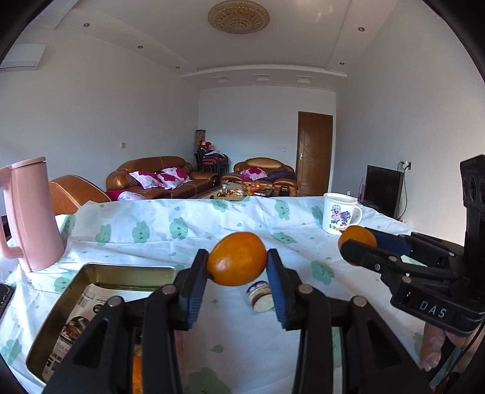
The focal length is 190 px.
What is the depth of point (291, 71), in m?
2.978
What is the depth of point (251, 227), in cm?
46.6
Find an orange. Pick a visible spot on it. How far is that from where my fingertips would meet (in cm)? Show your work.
Where the fingertips would meet: at (236, 255), depth: about 13.1 cm
Orange: at (236, 260), depth: about 10.4 cm
Forward = object depth - fingertip depth = 10.4 - 13.1 = -2.7 cm
Right of the fingertips: about 0.0 cm
Down from the fingertips: about -0.4 cm
Straight-line distance = sqrt(forward^2 + right^2 + down^2) = sqrt((-2.7)^2 + 0.0^2 + (-0.4)^2) = 2.7 cm
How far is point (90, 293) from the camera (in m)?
0.185
